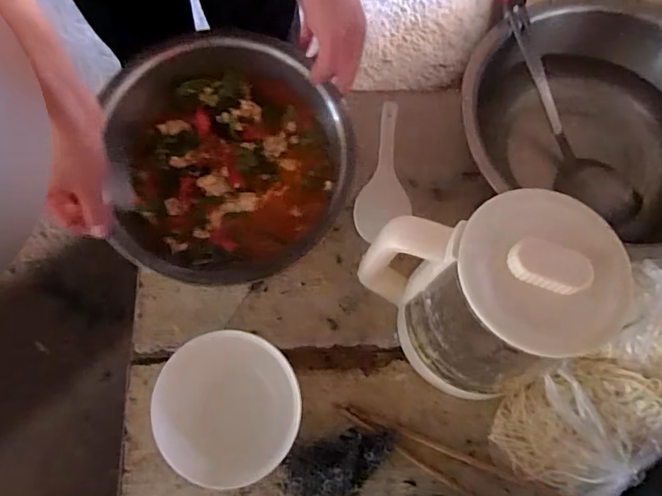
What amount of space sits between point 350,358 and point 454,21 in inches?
46.77

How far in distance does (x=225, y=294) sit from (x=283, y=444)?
0.182m

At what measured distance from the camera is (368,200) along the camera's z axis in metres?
0.633

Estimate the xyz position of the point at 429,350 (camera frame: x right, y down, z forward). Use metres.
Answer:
(0.099, 0.104, 0.523)

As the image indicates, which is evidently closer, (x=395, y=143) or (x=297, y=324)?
(x=297, y=324)

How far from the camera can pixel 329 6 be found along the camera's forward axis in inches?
17.04

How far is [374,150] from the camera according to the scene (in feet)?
2.157

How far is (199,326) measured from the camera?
22.41 inches

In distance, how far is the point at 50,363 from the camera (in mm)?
1006

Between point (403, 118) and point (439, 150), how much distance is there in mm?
63

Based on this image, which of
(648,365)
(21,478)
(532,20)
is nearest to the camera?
(648,365)

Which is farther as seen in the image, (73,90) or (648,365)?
(648,365)

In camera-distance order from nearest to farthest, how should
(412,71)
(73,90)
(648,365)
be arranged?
(73,90)
(648,365)
(412,71)

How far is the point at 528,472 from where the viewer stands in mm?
536

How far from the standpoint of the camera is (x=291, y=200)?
0.537 m

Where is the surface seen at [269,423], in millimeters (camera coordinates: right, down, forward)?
(-59, 169, 491)

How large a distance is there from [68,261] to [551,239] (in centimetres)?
100.9

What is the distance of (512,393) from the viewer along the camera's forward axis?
1.839ft

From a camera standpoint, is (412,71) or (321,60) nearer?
(321,60)

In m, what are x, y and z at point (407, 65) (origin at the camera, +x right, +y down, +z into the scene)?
(0.207, -0.499, 1.381)

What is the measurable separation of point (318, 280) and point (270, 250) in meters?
0.097

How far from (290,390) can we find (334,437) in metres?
0.086

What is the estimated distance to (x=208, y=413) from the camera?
491mm
